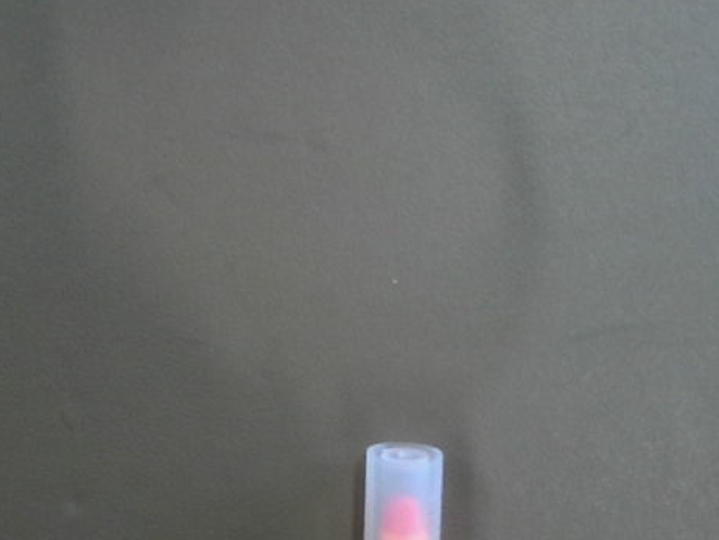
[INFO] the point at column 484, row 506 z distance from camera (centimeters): 15.6
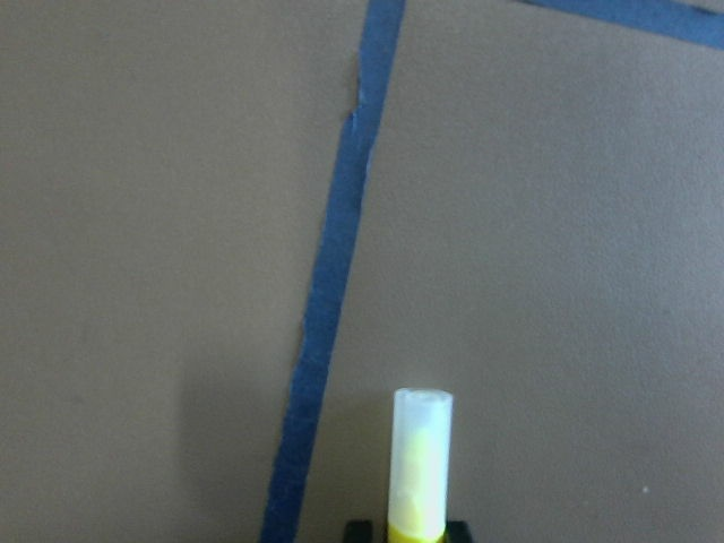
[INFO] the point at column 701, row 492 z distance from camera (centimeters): 15.7
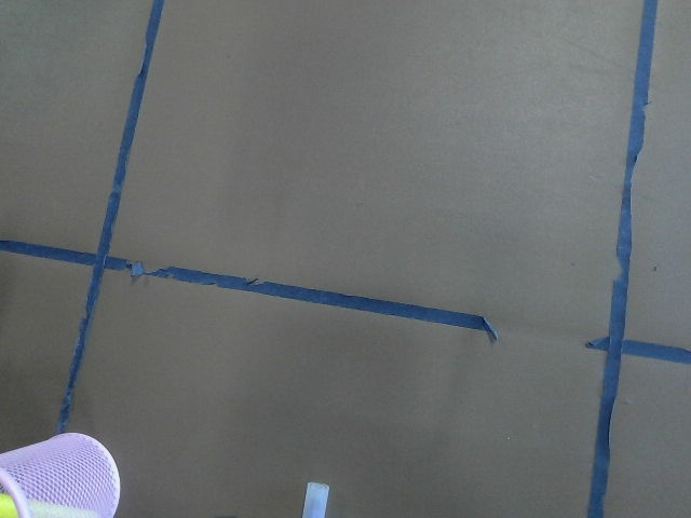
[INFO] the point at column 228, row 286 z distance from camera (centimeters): 39.2
